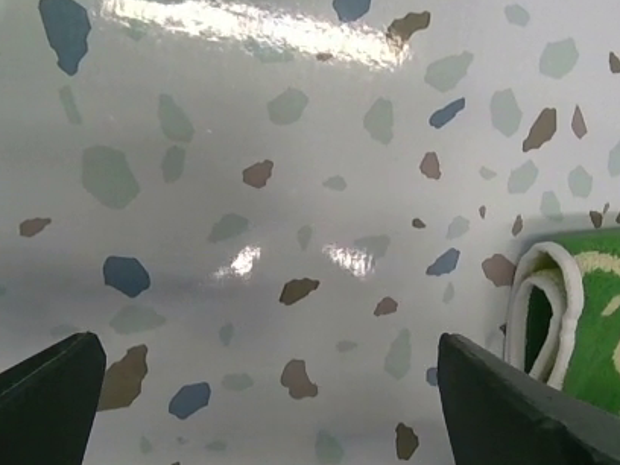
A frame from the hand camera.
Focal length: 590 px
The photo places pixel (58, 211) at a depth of 17.3 cm.
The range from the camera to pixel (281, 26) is 18.5 cm.
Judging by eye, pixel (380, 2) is 19.7 cm from the camera.
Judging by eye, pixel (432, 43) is 20.8 cm from the camera.
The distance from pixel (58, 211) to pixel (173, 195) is 3.4 cm.
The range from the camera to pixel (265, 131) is 19.2 cm.
